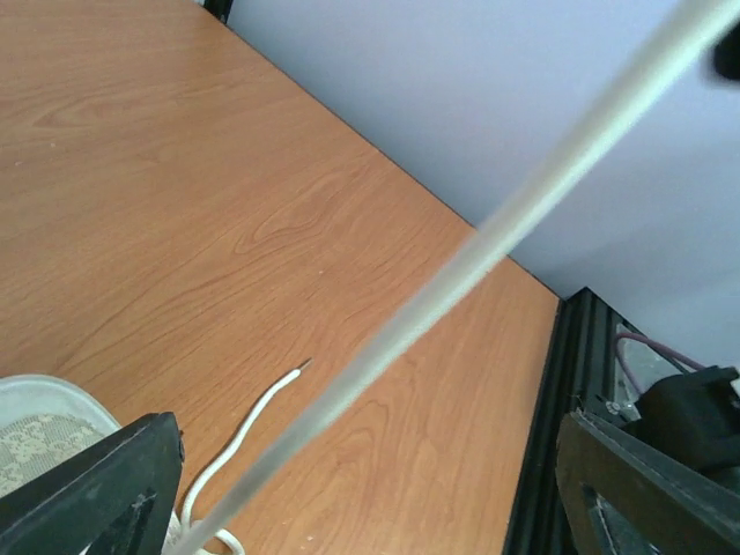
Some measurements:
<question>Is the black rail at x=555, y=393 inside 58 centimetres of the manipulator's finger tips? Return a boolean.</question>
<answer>true</answer>
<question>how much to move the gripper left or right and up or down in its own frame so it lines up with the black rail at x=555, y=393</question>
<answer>20.2 centimetres to the right, 24.4 centimetres down</answer>
